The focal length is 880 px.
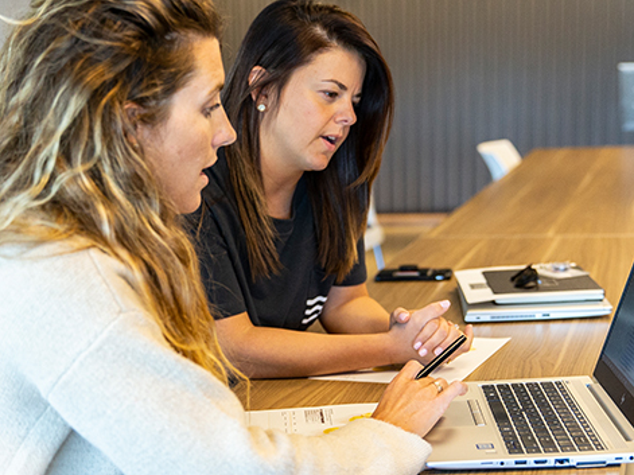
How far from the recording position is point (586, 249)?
2.44 m

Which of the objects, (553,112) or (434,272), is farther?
(553,112)

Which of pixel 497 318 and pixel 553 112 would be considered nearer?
pixel 497 318

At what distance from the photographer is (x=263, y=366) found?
151cm

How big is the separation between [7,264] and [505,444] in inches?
25.3

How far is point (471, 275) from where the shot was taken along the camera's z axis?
207cm

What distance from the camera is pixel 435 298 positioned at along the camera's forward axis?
200 cm

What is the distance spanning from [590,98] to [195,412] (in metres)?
7.09

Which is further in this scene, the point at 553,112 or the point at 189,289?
the point at 553,112

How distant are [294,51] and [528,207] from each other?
183cm

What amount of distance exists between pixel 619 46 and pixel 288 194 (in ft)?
20.4

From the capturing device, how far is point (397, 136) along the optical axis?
769 cm

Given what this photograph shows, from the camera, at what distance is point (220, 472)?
84 centimetres

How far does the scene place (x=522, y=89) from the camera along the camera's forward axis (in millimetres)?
7451

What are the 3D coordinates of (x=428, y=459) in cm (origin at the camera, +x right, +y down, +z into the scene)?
(14, 27, 108)

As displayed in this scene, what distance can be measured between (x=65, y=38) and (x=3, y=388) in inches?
14.1

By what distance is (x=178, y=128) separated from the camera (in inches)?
38.2

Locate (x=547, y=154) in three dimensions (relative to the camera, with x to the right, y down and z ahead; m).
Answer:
(1.34, -0.48, 5.20)

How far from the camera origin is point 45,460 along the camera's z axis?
881 mm

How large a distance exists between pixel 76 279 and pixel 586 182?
3400 mm

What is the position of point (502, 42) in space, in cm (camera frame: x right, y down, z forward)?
(153, -161, 739)

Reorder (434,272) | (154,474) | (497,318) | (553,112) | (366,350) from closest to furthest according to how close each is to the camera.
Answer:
(154,474) < (366,350) < (497,318) < (434,272) < (553,112)

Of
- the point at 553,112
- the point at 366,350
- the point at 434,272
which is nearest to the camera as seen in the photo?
the point at 366,350
